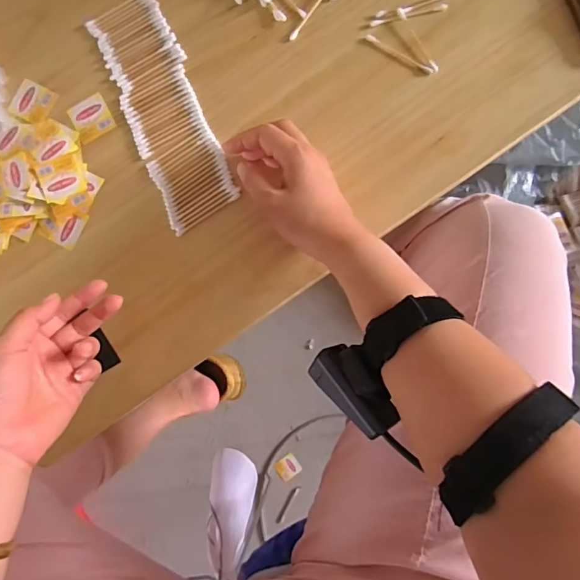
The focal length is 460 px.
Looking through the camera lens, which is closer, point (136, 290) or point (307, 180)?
point (307, 180)

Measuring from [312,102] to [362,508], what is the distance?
36.1cm

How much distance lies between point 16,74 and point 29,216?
15.2cm

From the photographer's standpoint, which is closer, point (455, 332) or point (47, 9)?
point (455, 332)

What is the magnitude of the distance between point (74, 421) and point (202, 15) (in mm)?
414

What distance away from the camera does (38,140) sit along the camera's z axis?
455mm

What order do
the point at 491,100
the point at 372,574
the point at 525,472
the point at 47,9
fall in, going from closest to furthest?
the point at 525,472
the point at 372,574
the point at 491,100
the point at 47,9

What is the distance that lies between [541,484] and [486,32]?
15.52 inches

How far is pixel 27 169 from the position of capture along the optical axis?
44.9cm

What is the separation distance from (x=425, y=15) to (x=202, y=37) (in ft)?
0.717

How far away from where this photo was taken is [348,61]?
435 mm

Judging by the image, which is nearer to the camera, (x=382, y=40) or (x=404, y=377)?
(x=404, y=377)

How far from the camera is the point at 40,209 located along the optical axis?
0.448 metres

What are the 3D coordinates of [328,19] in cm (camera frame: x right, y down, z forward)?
(3.8, -26.4, 43.7)

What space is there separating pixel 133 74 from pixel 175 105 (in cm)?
5.7

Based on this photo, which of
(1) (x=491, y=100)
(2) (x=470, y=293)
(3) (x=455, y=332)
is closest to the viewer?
(3) (x=455, y=332)

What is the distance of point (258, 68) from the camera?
445mm

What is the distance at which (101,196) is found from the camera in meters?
0.449

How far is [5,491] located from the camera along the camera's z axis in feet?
0.971

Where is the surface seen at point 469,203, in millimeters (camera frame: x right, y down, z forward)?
(171, -83, 435)

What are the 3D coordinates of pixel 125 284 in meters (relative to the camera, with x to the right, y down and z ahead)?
(-0.159, -0.006, 0.443)

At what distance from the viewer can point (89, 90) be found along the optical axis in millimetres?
460

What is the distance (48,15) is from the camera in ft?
1.523
